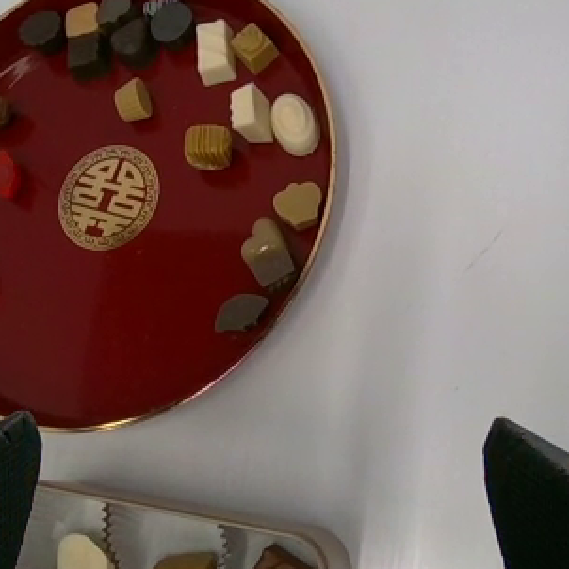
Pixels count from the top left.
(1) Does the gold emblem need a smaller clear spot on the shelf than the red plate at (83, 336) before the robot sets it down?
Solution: yes
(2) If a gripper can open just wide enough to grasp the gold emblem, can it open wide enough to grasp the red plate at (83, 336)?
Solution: no
